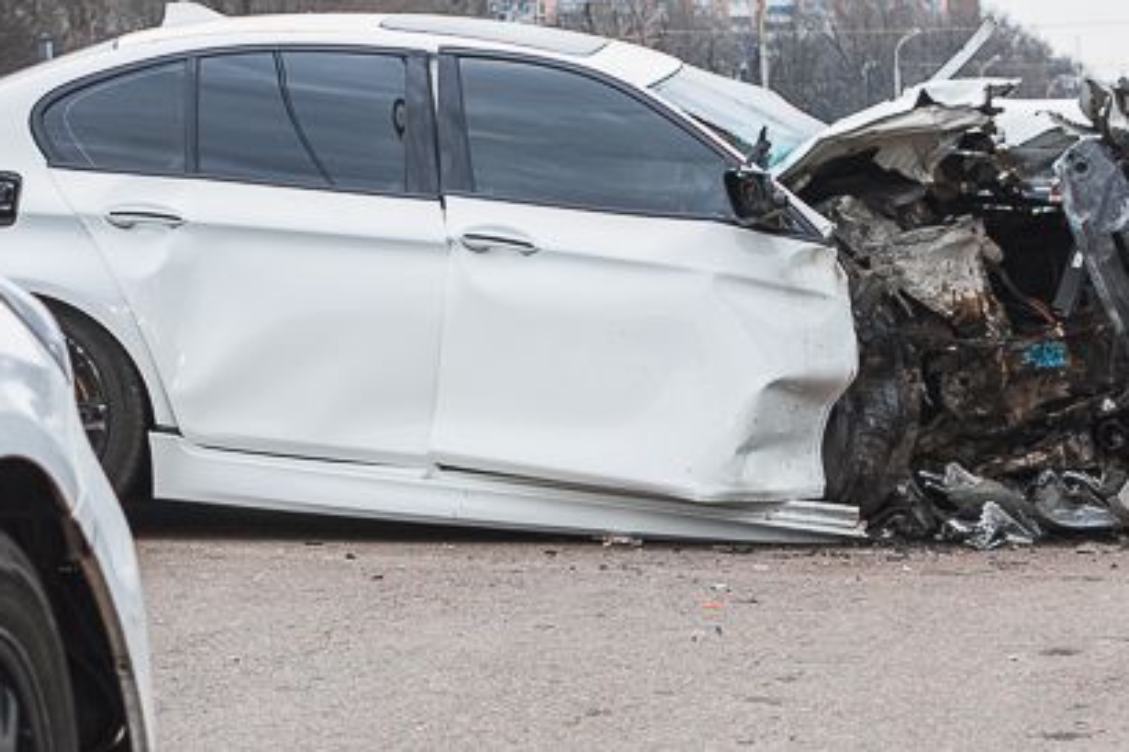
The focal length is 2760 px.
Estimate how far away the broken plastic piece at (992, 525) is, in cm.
879.7
